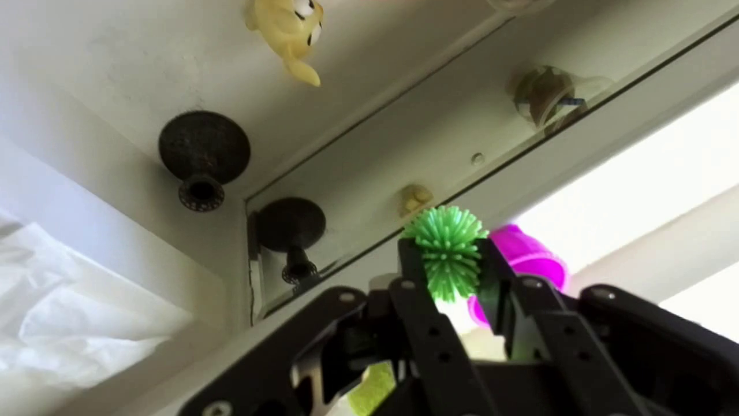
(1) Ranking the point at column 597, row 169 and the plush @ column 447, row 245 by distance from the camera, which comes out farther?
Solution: The point at column 597, row 169, by depth.
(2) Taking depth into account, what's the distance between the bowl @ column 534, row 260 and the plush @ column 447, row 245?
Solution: My estimate is 8.0cm.
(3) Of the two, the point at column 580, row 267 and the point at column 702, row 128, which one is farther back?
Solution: The point at column 580, row 267, I'd say.
